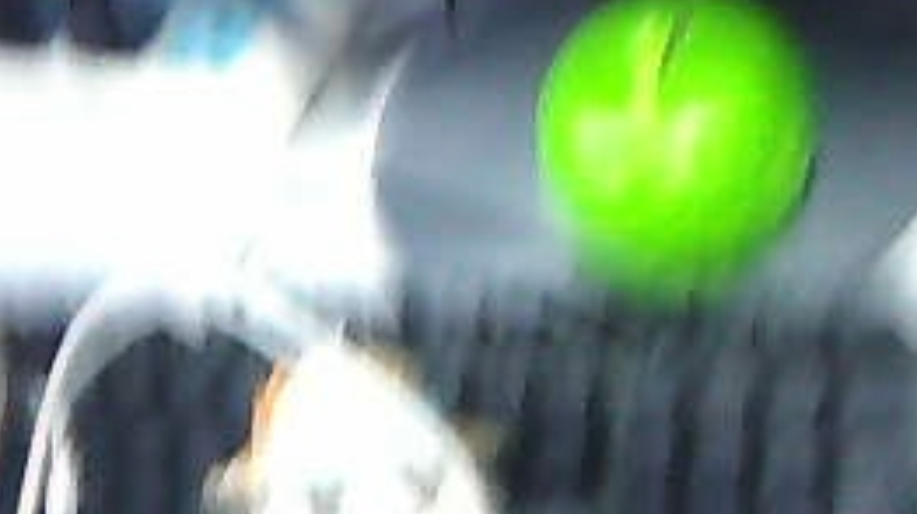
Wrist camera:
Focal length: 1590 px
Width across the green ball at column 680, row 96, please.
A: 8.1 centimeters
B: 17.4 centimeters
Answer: A
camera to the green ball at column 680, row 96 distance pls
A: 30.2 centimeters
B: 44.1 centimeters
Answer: B
